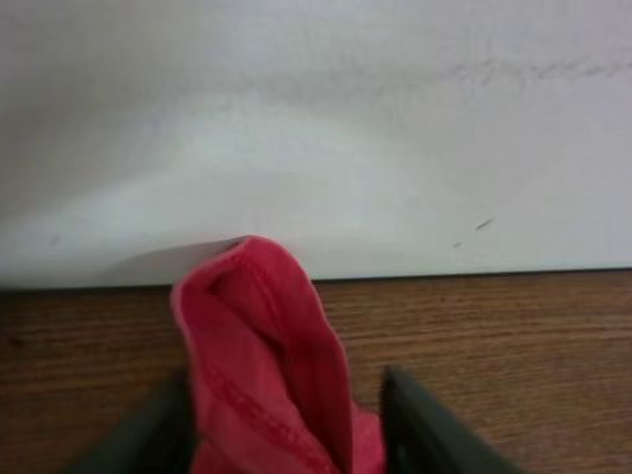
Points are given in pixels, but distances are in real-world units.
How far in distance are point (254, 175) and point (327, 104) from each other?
2.5 centimetres

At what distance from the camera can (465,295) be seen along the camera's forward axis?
15.3 centimetres

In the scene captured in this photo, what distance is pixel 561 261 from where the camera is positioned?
0.514ft

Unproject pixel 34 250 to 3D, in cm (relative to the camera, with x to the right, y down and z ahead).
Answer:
(-7.7, 0.4, 11.1)

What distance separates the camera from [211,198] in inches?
3.92

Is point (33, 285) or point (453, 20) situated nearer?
point (453, 20)

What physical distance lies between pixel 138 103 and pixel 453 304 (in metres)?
0.120

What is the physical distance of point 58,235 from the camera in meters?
0.106

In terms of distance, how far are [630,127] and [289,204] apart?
0.076 metres

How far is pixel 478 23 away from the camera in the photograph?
67 mm

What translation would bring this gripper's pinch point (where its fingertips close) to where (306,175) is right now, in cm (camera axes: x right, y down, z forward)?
(0.5, -4.8, 0.1)

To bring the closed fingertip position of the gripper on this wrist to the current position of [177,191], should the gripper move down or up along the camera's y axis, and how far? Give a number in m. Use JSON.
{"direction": "up", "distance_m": 0.044}

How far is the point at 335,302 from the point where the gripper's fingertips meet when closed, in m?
0.052

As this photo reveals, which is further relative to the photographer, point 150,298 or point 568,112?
point 150,298

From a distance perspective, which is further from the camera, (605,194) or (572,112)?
(605,194)

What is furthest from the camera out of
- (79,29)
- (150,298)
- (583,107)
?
(150,298)

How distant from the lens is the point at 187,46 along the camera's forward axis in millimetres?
64

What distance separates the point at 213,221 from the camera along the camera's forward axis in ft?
0.356

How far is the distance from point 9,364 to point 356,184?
11.3cm

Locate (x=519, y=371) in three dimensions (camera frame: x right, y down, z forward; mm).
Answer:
(66, 44, 142)

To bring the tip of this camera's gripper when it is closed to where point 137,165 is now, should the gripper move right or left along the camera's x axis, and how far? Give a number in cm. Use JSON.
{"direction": "left", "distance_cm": 3.0}

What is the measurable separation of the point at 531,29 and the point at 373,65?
0.025m

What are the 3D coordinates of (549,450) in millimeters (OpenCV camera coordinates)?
(70, 64, 132)

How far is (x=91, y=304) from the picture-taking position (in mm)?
132

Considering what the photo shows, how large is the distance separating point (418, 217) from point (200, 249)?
0.061m

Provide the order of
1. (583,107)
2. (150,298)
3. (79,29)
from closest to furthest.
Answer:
(79,29) < (583,107) < (150,298)

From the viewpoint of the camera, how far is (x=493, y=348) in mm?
145
